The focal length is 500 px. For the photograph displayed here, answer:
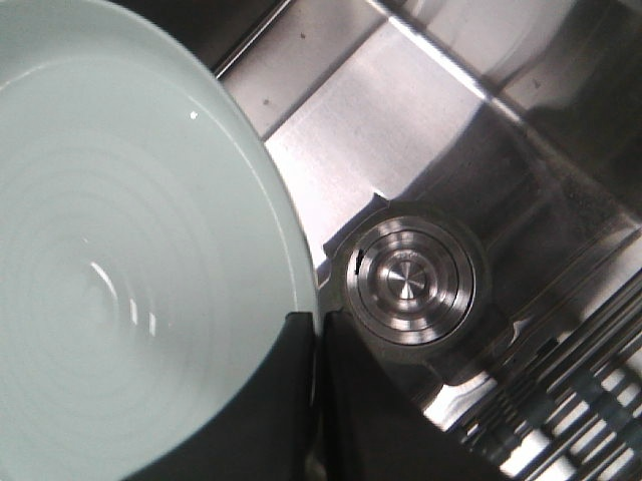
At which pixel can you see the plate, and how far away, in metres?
(121, 252), 0.159 metres

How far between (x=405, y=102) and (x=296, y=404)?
0.41 m

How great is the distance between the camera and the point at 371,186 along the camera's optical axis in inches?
17.71

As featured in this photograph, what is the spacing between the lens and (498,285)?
408 millimetres

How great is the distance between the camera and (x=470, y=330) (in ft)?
1.33

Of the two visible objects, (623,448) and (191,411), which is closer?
(191,411)

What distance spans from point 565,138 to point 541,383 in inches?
9.93

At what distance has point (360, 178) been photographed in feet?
1.48

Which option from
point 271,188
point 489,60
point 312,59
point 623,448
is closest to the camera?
point 271,188

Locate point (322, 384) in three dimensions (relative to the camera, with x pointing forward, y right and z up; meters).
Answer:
(0.108, 0.000, -0.035)

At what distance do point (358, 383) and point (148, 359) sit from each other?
0.10 meters

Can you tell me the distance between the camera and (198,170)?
14.9 cm

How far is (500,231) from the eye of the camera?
16.55 inches

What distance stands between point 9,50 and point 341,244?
0.32 m

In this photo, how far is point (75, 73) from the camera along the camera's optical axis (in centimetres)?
15.3

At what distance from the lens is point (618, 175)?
1.297ft

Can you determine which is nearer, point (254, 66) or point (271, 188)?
point (271, 188)

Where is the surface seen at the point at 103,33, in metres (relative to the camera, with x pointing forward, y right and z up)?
(0.142, -0.062, 0.055)
